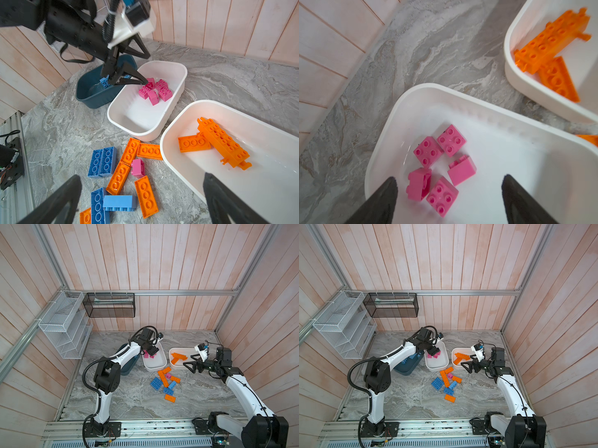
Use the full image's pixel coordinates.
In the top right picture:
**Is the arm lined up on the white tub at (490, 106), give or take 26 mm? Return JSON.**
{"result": false}

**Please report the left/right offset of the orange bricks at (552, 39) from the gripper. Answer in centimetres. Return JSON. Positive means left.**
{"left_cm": -14.2}

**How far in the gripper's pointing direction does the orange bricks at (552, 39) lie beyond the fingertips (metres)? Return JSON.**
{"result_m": 0.140}

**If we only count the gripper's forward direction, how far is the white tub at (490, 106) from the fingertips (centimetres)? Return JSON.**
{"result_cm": 7.4}

